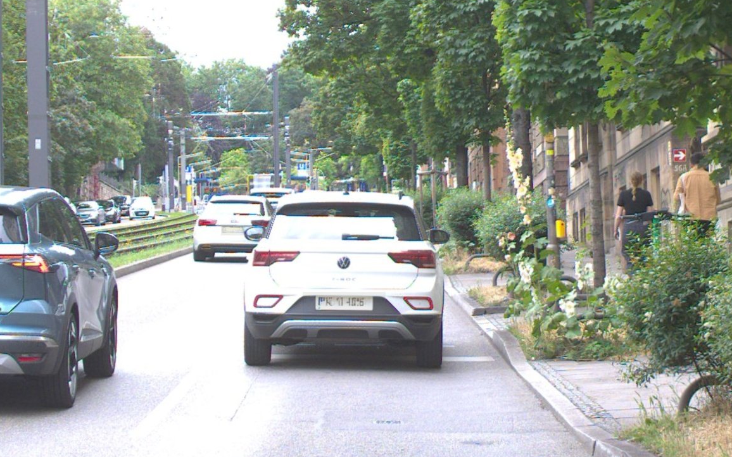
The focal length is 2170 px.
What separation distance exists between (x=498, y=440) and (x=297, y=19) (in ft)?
110

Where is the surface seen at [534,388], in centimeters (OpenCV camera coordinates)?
(136, 128, 1754)

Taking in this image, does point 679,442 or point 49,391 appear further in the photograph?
point 49,391

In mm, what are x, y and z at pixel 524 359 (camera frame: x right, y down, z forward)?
(1452, 1191, 19825)

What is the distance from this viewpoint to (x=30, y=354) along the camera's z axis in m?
14.0

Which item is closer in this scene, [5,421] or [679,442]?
[679,442]

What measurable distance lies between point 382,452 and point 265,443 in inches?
35.0

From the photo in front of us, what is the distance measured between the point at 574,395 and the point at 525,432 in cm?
207

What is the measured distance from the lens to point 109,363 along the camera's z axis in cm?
1701

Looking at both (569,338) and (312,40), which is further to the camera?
(312,40)

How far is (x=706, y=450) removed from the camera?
11066 mm

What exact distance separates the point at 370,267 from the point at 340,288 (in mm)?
301

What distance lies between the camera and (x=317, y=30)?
4733cm

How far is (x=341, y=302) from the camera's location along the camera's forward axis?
18.1m

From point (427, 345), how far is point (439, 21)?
20.0 m

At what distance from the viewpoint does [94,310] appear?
15.9 m

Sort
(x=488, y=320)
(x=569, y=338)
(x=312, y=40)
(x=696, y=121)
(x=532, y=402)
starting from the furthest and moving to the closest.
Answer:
(x=312, y=40)
(x=488, y=320)
(x=569, y=338)
(x=532, y=402)
(x=696, y=121)

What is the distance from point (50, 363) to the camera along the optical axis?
1407cm

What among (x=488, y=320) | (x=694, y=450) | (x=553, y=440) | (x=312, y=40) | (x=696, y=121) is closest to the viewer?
(x=694, y=450)

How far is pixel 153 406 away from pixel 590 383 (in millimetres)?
3618

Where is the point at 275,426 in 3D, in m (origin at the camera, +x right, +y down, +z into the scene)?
(-0.61, 1.32, 14.53)

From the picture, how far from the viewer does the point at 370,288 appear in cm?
1818

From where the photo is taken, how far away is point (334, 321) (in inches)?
716
